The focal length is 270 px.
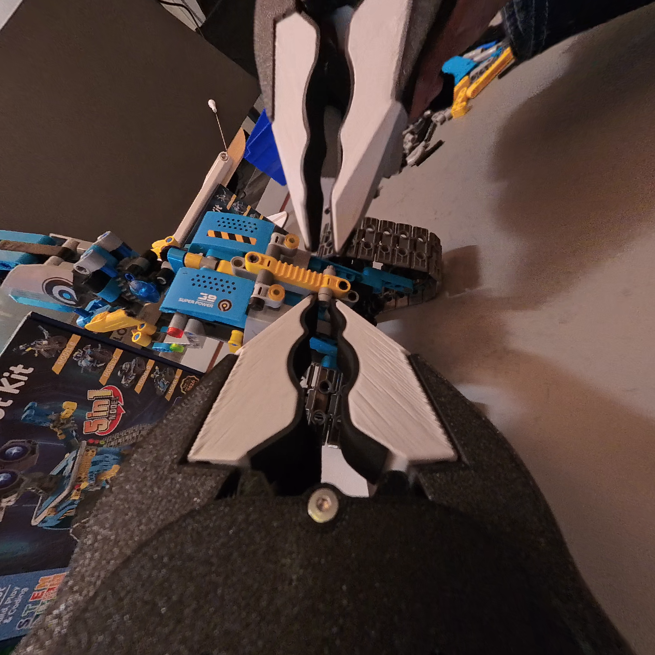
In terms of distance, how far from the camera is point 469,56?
12.13 inches

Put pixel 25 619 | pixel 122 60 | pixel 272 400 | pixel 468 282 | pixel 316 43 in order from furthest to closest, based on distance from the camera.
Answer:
pixel 122 60 → pixel 25 619 → pixel 468 282 → pixel 316 43 → pixel 272 400

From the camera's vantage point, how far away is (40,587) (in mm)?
305

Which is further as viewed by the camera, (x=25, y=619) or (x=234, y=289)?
(x=25, y=619)

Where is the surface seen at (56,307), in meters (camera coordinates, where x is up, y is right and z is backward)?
(0.012, -0.167, -0.169)

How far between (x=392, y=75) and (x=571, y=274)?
14.1cm

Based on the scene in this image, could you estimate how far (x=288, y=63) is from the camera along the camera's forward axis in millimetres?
127

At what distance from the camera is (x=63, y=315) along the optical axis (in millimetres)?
445

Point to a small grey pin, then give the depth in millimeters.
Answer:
(324, 296), 142 millimeters

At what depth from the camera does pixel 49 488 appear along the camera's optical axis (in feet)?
1.030

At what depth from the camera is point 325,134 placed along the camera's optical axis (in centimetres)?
14.4

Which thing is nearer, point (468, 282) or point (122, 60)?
point (468, 282)

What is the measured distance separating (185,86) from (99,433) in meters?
0.500

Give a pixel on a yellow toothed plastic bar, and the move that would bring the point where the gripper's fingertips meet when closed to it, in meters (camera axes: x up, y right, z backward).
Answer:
[301,274], offset (0.013, -0.014, 0.009)

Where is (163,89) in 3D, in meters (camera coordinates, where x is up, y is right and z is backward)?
(0.344, -0.237, -0.397)

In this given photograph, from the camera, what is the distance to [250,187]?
270.6 cm

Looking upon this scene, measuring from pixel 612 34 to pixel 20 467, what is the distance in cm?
66.2

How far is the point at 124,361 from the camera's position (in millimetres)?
374

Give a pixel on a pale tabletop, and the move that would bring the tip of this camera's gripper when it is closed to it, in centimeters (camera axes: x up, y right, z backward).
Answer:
[531,354], offset (-3.0, 11.4, 0.0)

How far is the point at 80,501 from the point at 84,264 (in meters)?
0.354
